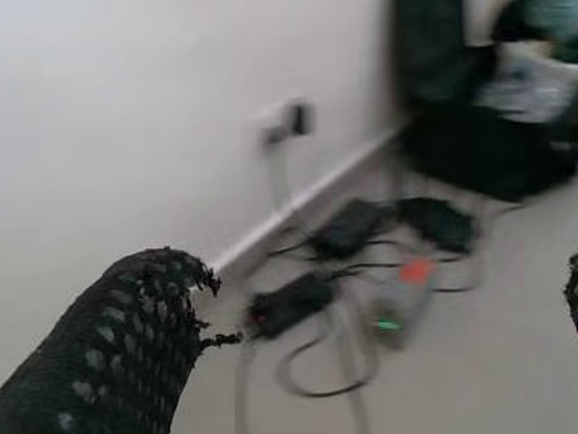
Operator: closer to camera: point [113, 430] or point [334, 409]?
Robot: point [113, 430]
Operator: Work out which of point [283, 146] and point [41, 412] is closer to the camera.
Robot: point [41, 412]
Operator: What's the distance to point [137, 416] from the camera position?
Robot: 7.6 centimetres
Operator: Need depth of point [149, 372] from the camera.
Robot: 8.1 centimetres
